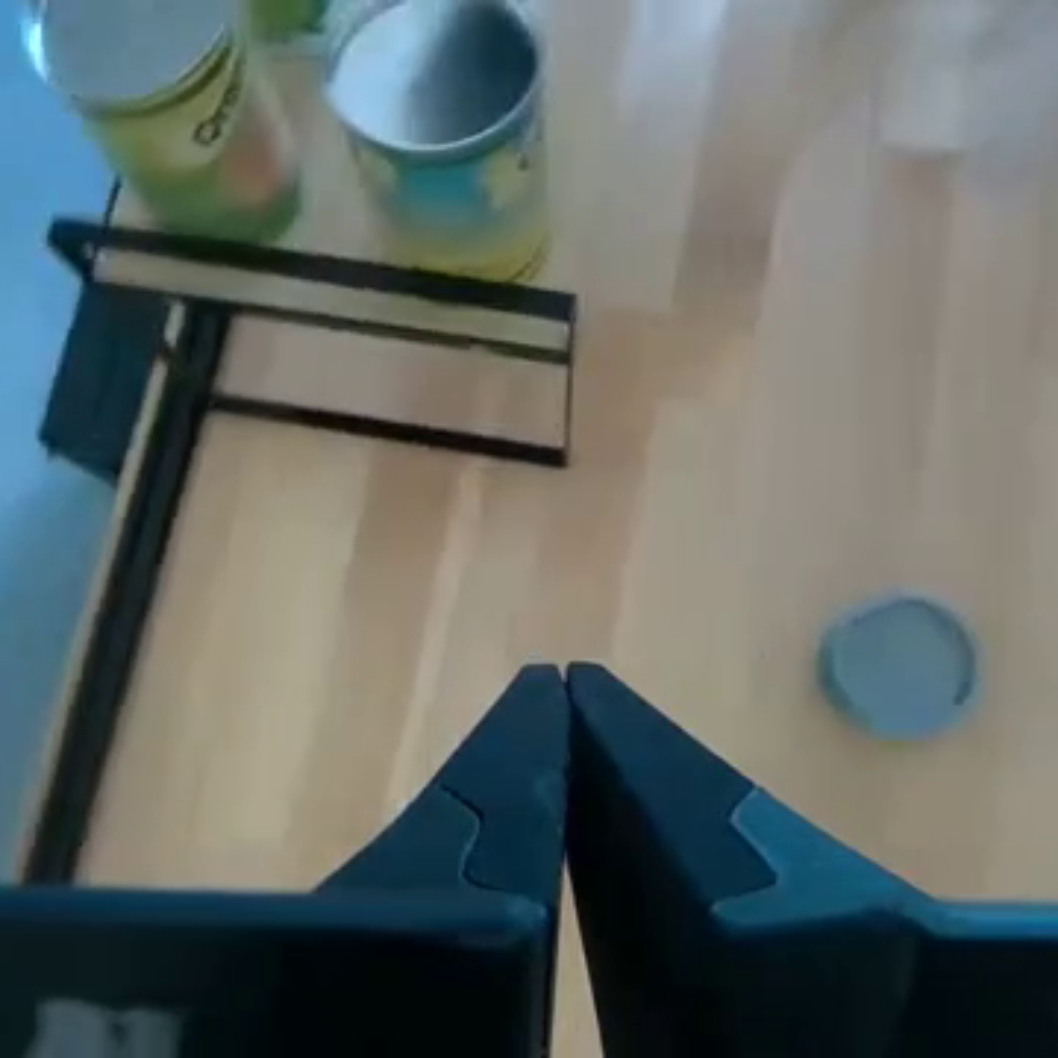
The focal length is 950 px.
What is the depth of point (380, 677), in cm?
48.8
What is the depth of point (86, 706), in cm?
48.2
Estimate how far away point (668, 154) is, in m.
0.543
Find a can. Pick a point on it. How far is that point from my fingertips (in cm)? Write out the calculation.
Where the fingertips would meet: at (555, 705), depth: about 11.0 cm
Can: at (436, 69), depth: about 29.1 cm
Ahead = object depth - fingertip depth = 29.1 - 11.0 = 18.1 cm
Right of the fingertips: about -2.0 cm
Down from the fingertips: about -16.3 cm
Distance = sqrt(ahead^2 + right^2 + down^2) = sqrt(18.1^2 + (-2.0)^2 + (-16.3)^2) = 24.4 cm
